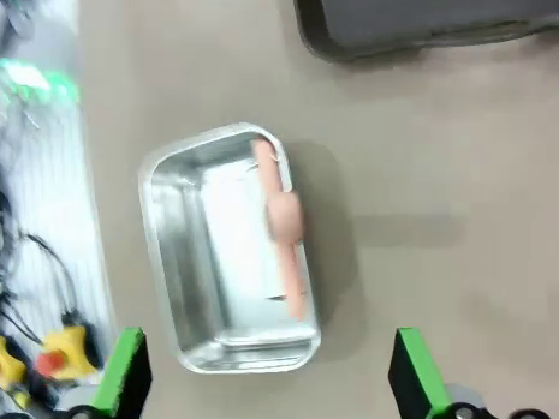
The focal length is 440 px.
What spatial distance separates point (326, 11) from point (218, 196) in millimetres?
193

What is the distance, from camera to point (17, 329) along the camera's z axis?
0.720 metres

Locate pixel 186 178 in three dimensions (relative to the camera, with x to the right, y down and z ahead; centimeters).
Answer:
(-8.4, -2.9, 39.0)

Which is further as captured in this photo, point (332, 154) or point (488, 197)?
point (332, 154)

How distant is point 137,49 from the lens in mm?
430

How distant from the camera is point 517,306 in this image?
0.301 meters

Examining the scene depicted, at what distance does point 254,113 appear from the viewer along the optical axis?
38.2 cm

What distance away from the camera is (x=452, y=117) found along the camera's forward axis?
322mm

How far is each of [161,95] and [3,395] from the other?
0.774 metres

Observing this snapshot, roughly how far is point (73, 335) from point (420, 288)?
1.709 ft

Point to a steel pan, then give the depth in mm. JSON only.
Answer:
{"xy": [231, 250], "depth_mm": 388}

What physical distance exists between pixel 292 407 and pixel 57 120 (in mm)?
599

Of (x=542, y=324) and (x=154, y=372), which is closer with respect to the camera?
(x=542, y=324)

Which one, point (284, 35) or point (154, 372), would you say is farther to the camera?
point (154, 372)

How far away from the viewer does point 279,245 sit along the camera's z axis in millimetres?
300

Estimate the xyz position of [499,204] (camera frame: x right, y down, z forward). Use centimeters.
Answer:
(17.0, -0.5, 30.9)

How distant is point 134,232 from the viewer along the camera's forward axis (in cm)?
43.0

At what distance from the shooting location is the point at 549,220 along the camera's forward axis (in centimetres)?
29.4
